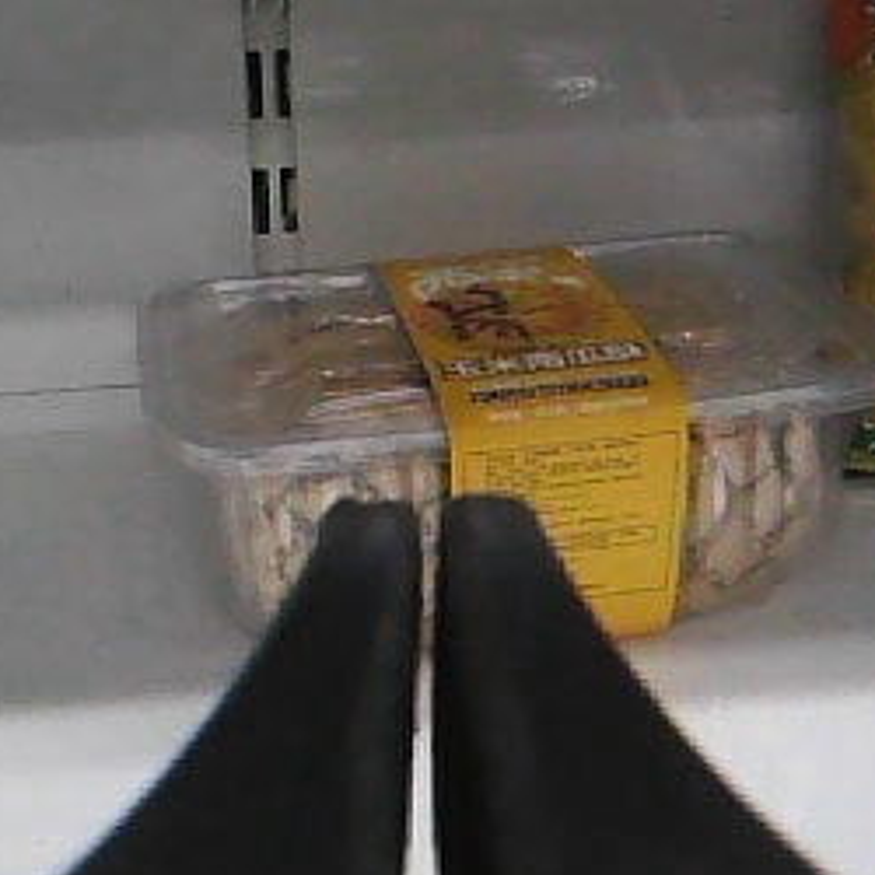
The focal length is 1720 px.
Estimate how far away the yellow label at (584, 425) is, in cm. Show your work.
Physical span ≈ 7.3 cm
Endpoints: (453, 470), (685, 392)
Apparent span = sqrt((685 - 453)^2 + (470 - 392)^2) = 245 px
Depth = focal length * physical span / apparent span = 1720 * 7.3 / 245 = 51.2 cm
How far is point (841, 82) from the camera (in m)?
0.68
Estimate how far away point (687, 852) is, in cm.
7.5
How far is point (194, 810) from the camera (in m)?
0.08
